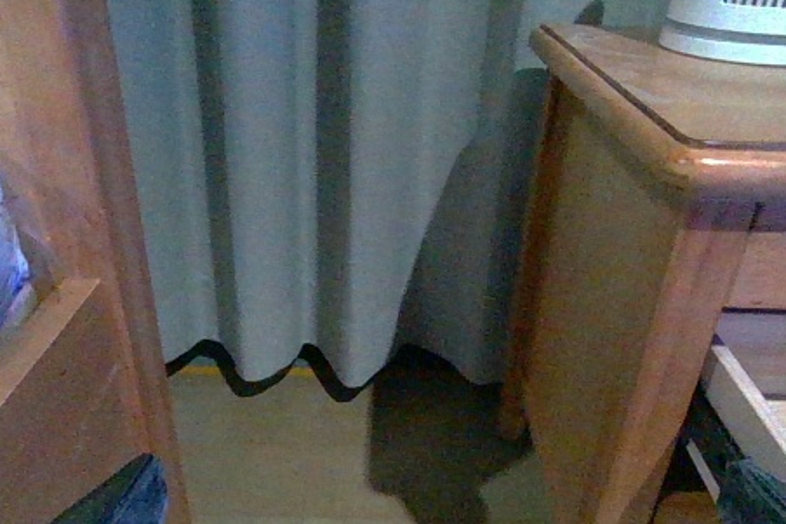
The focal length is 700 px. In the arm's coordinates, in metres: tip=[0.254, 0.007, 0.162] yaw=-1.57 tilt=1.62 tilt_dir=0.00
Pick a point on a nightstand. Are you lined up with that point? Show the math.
Nightstand: at (639, 260)
Where the gripper would land if lowered straight down: below the image
Error right in the image ≈ 0.151 m
Error up in the image ≈ 0.309 m
Image right, in the arm's axes = (cos(yaw), sin(yaw)) = (cos(-1.57), sin(-1.57)) = (0.001, -1.000)
Image up, in the arm's axes = (-sin(yaw), cos(yaw)) = (1.000, 0.001)
Move = error right × image right + error up × image up = 0.151 × (0.001, -1.000) + 0.309 × (1.000, 0.001) = (0.309, -0.151) m
Goal = tip + move = (0.254, 0.007) + (0.309, -0.151) = (0.563, -0.144) m
Distance to move = √(0.309² + (-0.151)²) = 0.344 m
Lined up (within 0.02 m)? 0.344 ≥ 0.02, so no
